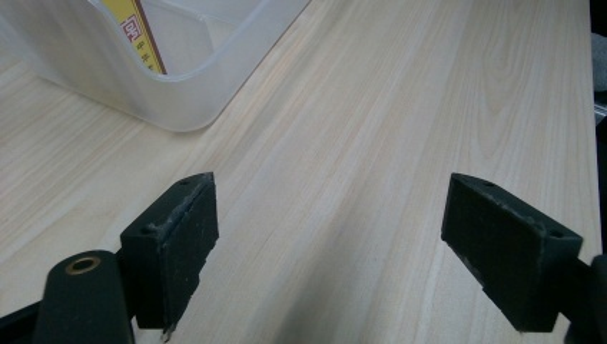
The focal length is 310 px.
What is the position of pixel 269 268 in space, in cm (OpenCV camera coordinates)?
(-1.6, 4.6, 15.0)

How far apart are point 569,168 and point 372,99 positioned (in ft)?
0.429

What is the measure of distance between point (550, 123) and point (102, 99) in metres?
0.291

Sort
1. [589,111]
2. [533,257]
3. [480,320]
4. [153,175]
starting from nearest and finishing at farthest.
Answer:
[533,257]
[480,320]
[153,175]
[589,111]

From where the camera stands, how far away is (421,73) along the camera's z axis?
0.231 meters

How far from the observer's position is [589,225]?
0.175m

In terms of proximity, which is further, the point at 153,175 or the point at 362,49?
the point at 362,49

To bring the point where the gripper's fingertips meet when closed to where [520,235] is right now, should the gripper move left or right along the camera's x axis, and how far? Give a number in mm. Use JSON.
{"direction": "right", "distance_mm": 38}

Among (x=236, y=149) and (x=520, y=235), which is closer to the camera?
(x=520, y=235)

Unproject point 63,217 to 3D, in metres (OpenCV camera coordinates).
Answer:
(-0.120, 0.022, 0.154)

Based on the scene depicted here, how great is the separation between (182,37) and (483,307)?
0.198 meters

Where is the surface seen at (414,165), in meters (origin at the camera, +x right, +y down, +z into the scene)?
(0.067, -0.004, 0.187)

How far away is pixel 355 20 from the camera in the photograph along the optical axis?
0.259 metres

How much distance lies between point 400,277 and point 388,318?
0.067ft

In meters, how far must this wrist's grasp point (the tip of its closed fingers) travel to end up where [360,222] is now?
0.059

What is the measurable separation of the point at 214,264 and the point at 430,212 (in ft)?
0.385

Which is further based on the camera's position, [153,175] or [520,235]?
[153,175]

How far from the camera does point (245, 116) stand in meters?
0.196

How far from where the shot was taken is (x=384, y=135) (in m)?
0.197

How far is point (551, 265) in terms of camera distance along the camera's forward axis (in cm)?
6.3

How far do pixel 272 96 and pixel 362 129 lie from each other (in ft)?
0.208

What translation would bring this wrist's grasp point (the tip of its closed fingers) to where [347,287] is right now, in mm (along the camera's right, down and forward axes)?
(11, 48, 35)

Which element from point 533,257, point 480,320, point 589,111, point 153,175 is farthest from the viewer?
point 589,111

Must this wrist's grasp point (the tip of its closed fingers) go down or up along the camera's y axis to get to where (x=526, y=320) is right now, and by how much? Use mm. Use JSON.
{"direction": "down", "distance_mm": 25}

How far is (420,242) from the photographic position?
0.534 ft

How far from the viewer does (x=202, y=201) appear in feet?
0.265

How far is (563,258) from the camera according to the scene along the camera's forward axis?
62 millimetres
